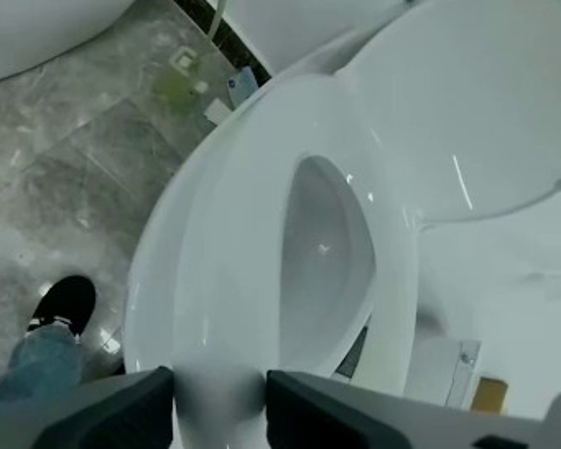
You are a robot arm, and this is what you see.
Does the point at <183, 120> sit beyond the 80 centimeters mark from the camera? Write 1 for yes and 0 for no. 0
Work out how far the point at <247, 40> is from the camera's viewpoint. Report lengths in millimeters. Around 746 millimeters.
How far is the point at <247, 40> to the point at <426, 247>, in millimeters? Around 977 millimeters.
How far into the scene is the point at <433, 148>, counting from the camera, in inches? Around 15.4 inches.
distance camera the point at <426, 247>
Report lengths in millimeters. Around 938 millimeters.
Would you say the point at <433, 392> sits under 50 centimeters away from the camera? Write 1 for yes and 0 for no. 0
